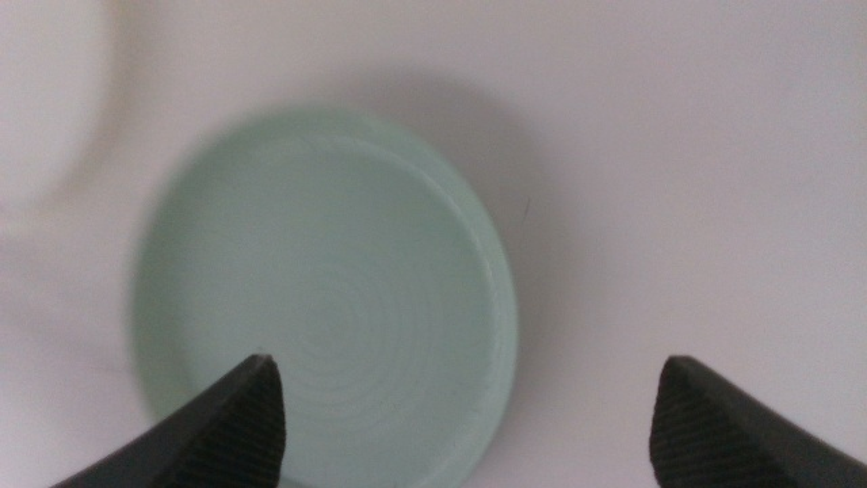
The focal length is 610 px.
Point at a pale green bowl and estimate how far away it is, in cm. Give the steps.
Location: (323, 256)
Opposite edges: (134, 298), (514, 298)
Size in the image = 514 - 134 = 380 px
Actual size ≈ 17.9 cm
Depth = focal length * actual size / size in the image = 610 * 17.9 / 380 = 28.7 cm
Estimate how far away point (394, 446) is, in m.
0.263
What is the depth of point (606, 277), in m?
0.250
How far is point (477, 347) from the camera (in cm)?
25.4
